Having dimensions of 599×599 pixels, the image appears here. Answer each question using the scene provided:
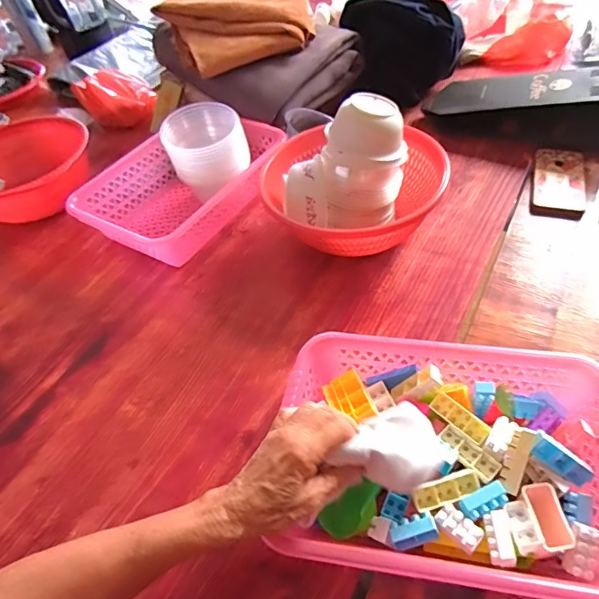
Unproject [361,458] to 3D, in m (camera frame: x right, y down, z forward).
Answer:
(0.051, 0.132, 0.368)

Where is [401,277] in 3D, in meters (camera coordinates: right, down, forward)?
(0.143, -0.030, 0.625)

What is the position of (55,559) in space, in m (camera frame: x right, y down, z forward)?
(-0.168, 0.181, 0.325)

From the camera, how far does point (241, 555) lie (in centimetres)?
43.6

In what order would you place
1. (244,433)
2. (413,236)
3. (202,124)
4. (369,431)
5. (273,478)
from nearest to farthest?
(273,478)
(369,431)
(244,433)
(413,236)
(202,124)

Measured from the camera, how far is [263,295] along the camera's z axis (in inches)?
25.17

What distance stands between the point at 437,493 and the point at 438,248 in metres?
0.37

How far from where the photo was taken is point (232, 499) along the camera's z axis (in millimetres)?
348

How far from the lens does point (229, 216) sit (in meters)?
0.76

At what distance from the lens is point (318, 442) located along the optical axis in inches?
14.00

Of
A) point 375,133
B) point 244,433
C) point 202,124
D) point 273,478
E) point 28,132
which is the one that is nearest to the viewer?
point 273,478

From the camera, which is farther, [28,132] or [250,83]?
[28,132]

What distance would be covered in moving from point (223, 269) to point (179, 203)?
0.20 meters

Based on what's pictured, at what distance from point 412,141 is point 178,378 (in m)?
0.45

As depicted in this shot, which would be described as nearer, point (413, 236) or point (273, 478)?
point (273, 478)

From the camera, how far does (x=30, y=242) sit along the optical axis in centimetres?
81.0

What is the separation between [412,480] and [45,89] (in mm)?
1275

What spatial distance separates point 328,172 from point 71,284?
0.42m

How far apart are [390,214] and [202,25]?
495 mm

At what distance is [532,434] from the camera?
38.7cm

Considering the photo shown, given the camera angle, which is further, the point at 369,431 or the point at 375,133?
the point at 375,133

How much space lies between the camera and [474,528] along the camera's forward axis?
36.3cm

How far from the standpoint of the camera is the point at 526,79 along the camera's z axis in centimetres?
77.5
